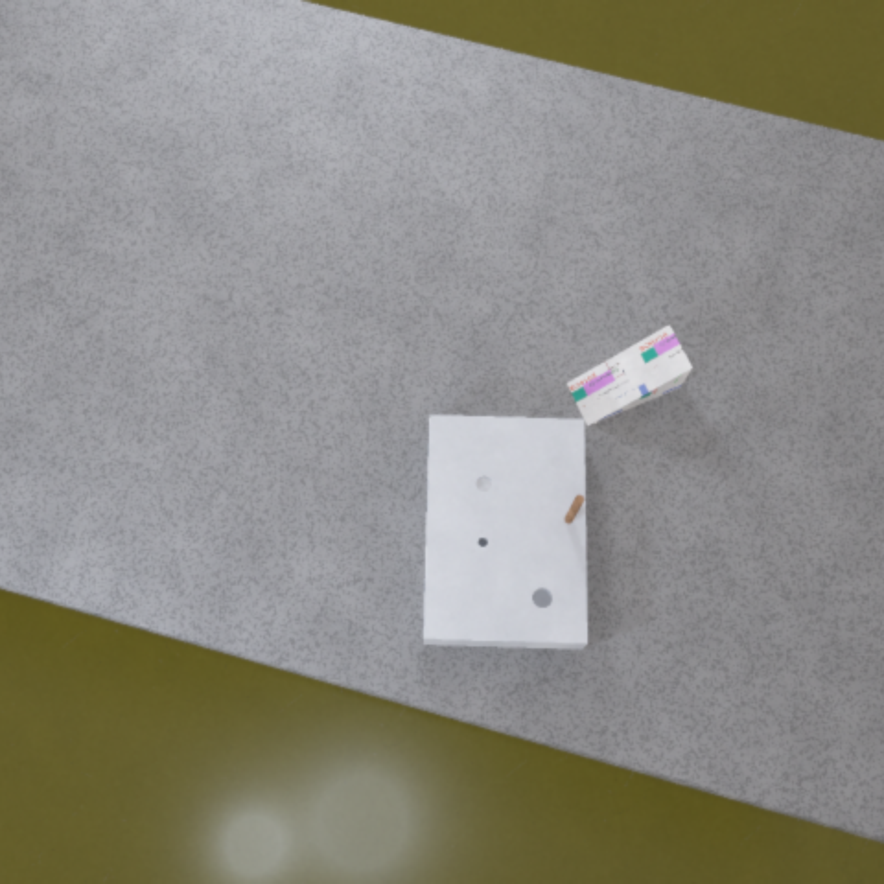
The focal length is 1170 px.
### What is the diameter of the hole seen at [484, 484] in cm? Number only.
1.4

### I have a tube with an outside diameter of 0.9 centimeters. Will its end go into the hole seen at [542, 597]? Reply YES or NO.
YES

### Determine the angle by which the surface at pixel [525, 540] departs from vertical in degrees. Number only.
90

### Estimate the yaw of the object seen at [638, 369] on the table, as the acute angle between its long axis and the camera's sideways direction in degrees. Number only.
24

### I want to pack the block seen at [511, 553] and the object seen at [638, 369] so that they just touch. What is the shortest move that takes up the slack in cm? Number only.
1.0

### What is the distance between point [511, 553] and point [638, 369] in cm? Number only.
20.1

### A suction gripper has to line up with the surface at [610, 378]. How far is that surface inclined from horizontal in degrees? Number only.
28

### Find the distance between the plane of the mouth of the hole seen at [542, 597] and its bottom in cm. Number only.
1.2

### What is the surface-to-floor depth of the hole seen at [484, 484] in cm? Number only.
0.3

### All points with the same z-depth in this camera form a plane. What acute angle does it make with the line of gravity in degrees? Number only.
72

